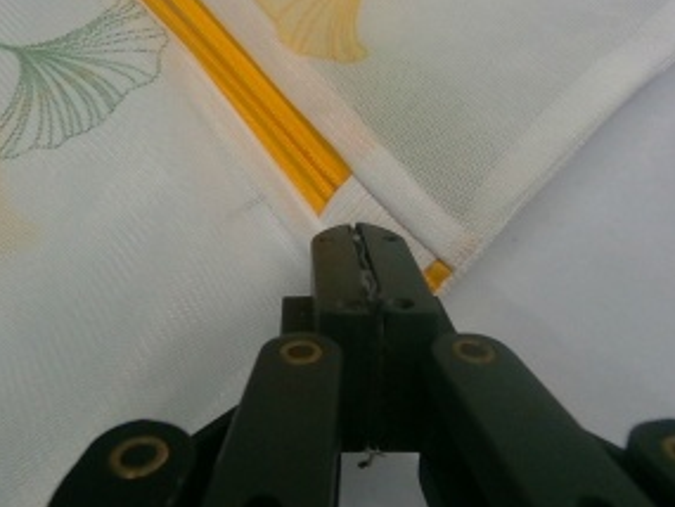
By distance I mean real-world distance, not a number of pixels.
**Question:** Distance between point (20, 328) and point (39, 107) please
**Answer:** 6.0 cm

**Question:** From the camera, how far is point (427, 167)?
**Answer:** 12.5 cm

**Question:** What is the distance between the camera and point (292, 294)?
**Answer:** 10.0 cm

